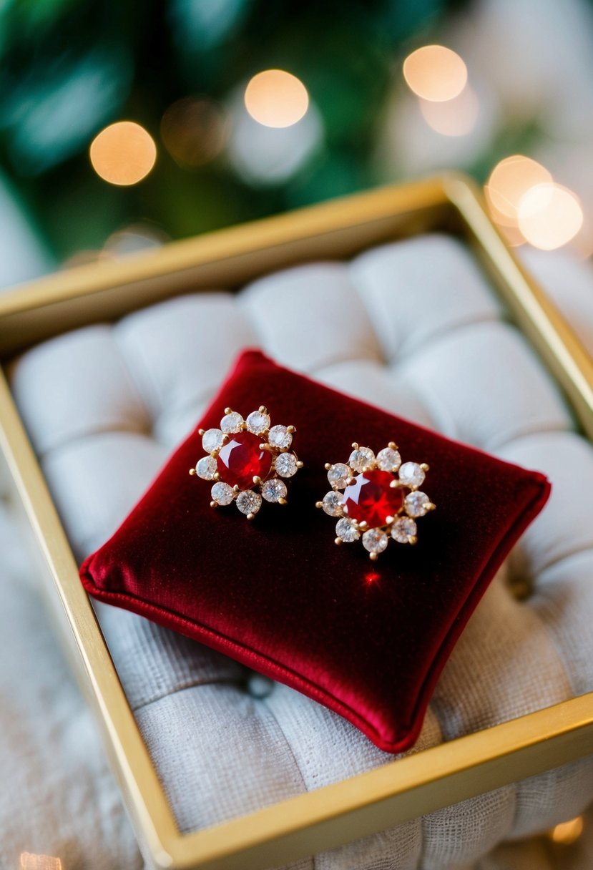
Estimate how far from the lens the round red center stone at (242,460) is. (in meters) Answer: The round red center stone at (242,460) lies at roughly 0.157 m from the camera.
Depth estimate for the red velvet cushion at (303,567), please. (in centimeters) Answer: Relative to the camera, the red velvet cushion at (303,567) sits at a depth of 15.5 cm.
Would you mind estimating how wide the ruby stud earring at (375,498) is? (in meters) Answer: Measured across, the ruby stud earring at (375,498) comes to 0.014 m.
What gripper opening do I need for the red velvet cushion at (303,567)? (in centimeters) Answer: Measured across, the red velvet cushion at (303,567) comes to 5.2 cm.
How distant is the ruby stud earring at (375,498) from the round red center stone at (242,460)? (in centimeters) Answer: In the real scene, the round red center stone at (242,460) and the ruby stud earring at (375,498) are separated by 1.8 cm, point to point.
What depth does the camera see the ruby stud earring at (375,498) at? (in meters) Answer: Looking through the camera, the ruby stud earring at (375,498) is about 0.153 m away.
